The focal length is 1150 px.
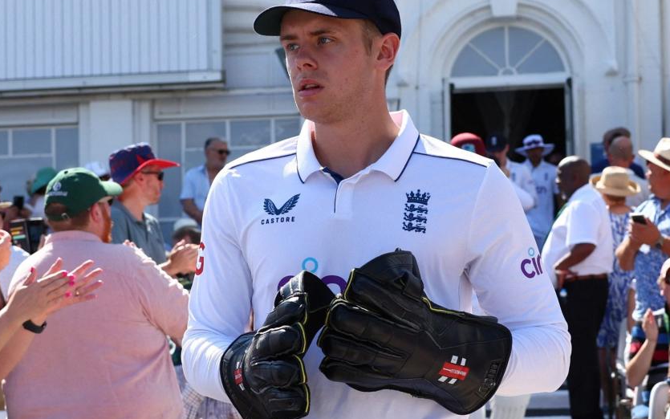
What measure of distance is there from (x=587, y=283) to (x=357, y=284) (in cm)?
628

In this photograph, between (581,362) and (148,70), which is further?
(148,70)

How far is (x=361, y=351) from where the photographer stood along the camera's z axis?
2362 mm

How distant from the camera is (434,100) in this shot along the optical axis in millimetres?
12848

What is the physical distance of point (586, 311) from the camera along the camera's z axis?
27.4 feet

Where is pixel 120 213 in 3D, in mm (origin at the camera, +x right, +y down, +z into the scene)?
(-1249, 21, 6685)

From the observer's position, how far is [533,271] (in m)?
2.66

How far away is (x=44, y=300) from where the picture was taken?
12.3 feet

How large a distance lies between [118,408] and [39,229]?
2937 mm

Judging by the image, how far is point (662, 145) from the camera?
7.46 meters

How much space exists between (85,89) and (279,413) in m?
11.5

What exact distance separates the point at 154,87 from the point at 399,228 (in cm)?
1099

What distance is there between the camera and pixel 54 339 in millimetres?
4381

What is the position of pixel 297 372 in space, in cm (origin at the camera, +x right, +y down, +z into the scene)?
(-8, 34, 240)

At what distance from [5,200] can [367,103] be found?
38.6 feet

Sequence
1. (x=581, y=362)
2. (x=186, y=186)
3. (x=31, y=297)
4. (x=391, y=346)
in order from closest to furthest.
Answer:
(x=391, y=346), (x=31, y=297), (x=581, y=362), (x=186, y=186)

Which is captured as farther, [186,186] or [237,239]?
[186,186]

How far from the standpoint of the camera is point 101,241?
4.70 m

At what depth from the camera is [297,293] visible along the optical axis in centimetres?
243

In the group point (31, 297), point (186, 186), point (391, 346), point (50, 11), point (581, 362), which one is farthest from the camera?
point (50, 11)

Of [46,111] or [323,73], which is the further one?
[46,111]

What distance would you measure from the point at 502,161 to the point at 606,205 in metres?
1.49

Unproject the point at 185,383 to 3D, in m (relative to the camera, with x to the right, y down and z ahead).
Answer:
(-0.81, 0.94, 6.22)
